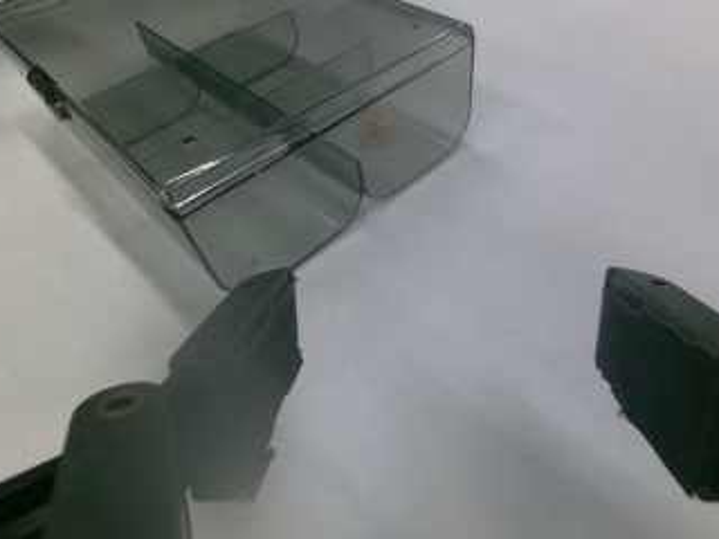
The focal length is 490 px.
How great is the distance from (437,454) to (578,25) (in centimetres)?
24.5

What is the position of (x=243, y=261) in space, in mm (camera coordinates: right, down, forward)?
(-36, -2, 157)

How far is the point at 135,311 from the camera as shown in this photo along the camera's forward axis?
0.174 metres

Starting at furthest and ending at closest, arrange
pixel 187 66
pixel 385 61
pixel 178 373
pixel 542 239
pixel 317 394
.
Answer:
pixel 187 66
pixel 385 61
pixel 542 239
pixel 317 394
pixel 178 373

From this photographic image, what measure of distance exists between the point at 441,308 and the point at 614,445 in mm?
62

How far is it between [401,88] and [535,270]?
0.075 metres

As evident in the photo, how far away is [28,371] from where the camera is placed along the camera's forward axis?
6.50 inches

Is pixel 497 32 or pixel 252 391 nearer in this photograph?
pixel 252 391

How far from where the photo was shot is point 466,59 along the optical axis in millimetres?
174

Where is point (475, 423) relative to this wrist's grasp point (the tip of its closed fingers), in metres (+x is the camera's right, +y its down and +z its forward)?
(0.013, 0.036, 0.020)

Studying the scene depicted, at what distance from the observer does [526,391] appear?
0.439 ft

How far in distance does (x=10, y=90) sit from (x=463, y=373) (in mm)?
304

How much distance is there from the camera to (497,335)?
0.480 feet

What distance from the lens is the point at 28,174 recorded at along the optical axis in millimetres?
237

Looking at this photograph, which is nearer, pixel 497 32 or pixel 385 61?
pixel 385 61

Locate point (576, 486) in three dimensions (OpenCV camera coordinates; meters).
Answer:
(0.054, 0.054, 0.116)

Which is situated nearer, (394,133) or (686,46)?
(394,133)

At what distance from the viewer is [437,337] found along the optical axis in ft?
0.489

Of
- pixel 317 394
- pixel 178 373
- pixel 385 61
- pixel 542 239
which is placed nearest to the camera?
pixel 178 373

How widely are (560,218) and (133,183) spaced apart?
0.463ft

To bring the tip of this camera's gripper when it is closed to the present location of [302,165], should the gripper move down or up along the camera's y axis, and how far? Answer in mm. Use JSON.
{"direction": "up", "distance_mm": 38}

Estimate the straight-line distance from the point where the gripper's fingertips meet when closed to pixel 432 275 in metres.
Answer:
0.054

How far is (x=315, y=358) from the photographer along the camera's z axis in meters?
0.152

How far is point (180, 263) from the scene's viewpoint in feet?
0.607

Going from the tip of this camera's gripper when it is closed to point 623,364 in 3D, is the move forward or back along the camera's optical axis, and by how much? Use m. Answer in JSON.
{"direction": "back", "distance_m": 0.029}

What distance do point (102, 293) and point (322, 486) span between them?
109 millimetres

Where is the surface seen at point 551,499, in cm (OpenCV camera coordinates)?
(4.7, 5.7, 11.6)
